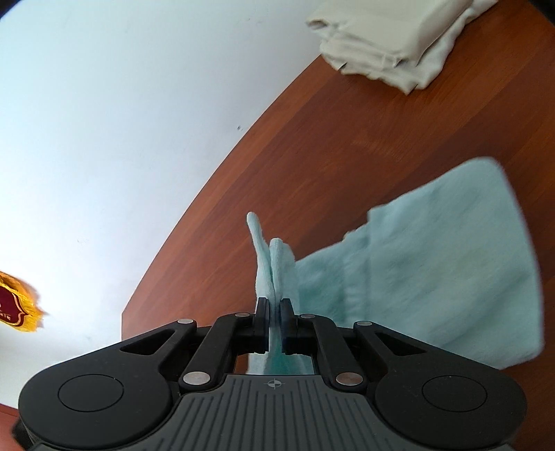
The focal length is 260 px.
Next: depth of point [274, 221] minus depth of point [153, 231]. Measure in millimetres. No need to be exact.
-299

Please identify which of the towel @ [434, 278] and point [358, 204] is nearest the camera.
towel @ [434, 278]

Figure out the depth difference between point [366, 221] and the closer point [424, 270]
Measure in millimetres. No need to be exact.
73

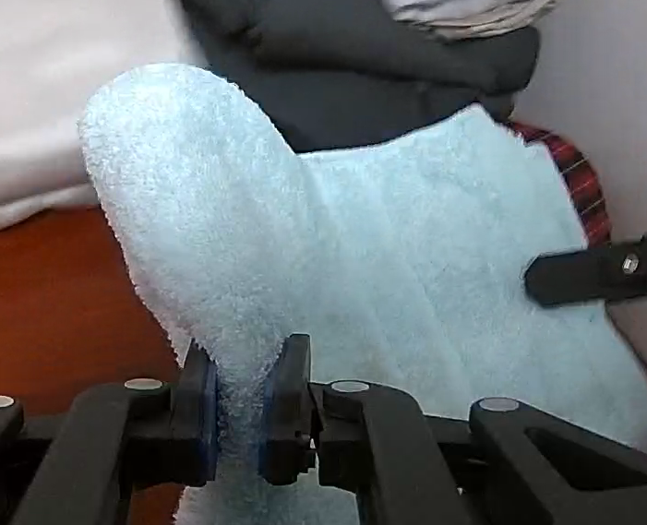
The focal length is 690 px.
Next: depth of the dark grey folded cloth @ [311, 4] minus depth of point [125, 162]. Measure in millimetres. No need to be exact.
261

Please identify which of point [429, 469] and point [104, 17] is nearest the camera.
point [429, 469]

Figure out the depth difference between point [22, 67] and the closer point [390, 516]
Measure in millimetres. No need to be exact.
261

